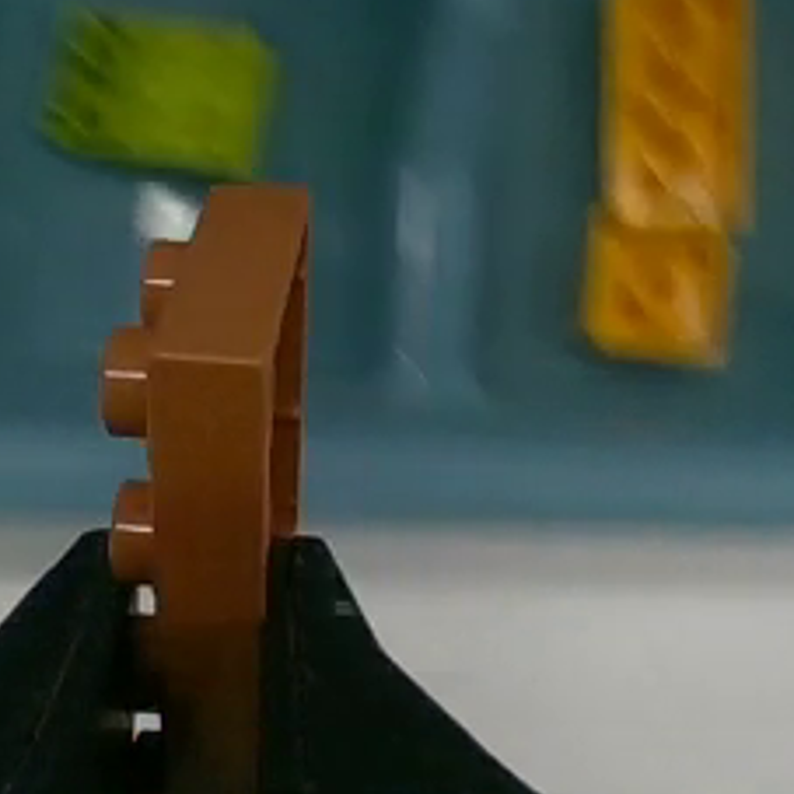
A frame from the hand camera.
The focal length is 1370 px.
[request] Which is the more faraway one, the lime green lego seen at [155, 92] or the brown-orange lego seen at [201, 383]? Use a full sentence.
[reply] Of the pair the lime green lego seen at [155, 92] and the brown-orange lego seen at [201, 383], the one farther out is the lime green lego.
